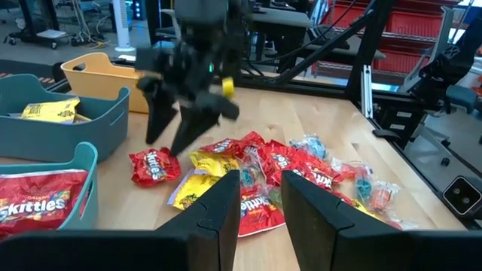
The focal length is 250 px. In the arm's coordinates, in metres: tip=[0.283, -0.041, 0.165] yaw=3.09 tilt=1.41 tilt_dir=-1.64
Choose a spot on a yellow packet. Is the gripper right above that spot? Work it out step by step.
Yellow packet: at (215, 164)
Where the gripper would land: below the picture
Error right in the picture ≈ -0.037 m
Error up in the picture ≈ 0.212 m
Picture right, in the arm's axes = (cos(yaw), sin(yaw)) = (cos(3.09), sin(3.09)) = (-0.999, 0.052)
Picture up, in the arm's axes = (-sin(yaw), cos(yaw)) = (-0.052, -0.999)
Move = error right × picture right + error up × picture up = -0.037 × (-0.999, 0.052) + 0.212 × (-0.052, -0.999) = (0.026, -0.214) m
Goal = tip + move = (0.283, -0.041) + (0.026, -0.214) = (0.309, -0.255) m
Distance to move = √(0.026² + (-0.214)²) = 0.216 m
Lined up (within 0.02 m)? 0.216 ≥ 0.02, so no
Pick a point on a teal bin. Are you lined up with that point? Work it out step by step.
Teal bin: at (35, 140)
Where the gripper would land: below the picture
Error right in the picture ≈ -0.269 m
Error up in the picture ≈ 0.184 m
Picture right, in the arm's axes = (cos(yaw), sin(yaw)) = (cos(3.09), sin(3.09)) = (-0.999, 0.052)
Picture up, in the arm's axes = (-sin(yaw), cos(yaw)) = (-0.052, -0.999)
Move = error right × picture right + error up × picture up = -0.269 × (-0.999, 0.052) + 0.184 × (-0.052, -0.999) = (0.259, -0.198) m
Goal = tip + move = (0.283, -0.041) + (0.259, -0.198) = (0.542, -0.239) m
Distance to move = √(0.259² + (-0.198)²) = 0.326 m
Lined up (within 0.02 m)? 0.326 ≥ 0.02, so no
